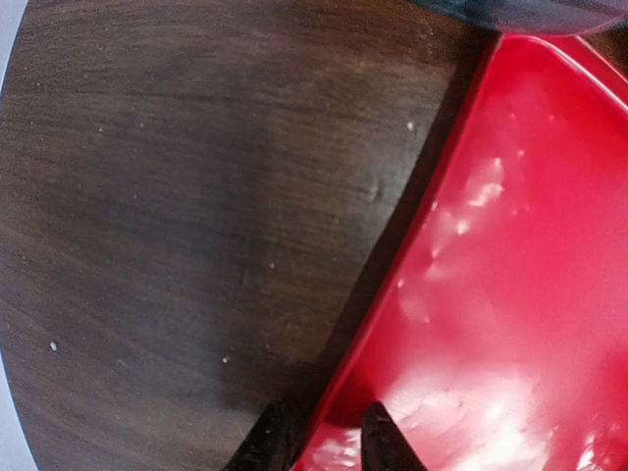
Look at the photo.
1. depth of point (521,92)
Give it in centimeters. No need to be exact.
Its depth is about 8 centimeters.
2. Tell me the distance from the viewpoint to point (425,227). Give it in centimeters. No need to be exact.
9 centimeters.
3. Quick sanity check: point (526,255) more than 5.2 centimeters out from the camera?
yep
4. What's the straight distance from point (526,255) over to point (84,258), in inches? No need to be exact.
~5 inches
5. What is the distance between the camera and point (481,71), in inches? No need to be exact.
It's roughly 3 inches from the lens.
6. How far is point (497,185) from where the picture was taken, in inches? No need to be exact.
3 inches, roughly.
